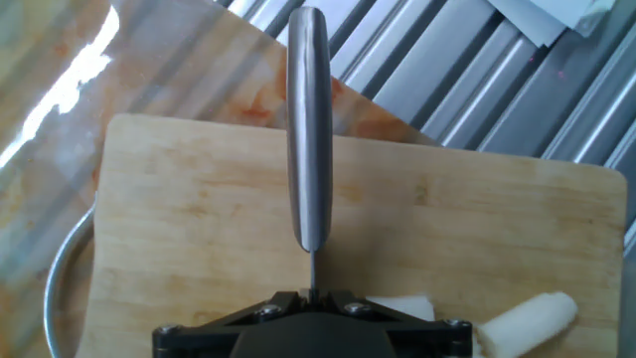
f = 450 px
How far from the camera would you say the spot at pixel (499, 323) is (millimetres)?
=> The camera is 266 millimetres from the spot at pixel (499, 323).
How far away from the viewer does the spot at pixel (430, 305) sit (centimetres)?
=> Approximately 26.7 centimetres.
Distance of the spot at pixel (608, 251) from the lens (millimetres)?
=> Roughly 284 millimetres from the viewpoint.
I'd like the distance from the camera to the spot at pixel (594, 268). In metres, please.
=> The depth is 0.283 metres.
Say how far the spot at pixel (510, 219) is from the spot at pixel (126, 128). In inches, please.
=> About 9.8 inches apart.
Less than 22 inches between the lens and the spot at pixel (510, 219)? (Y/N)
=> Y.
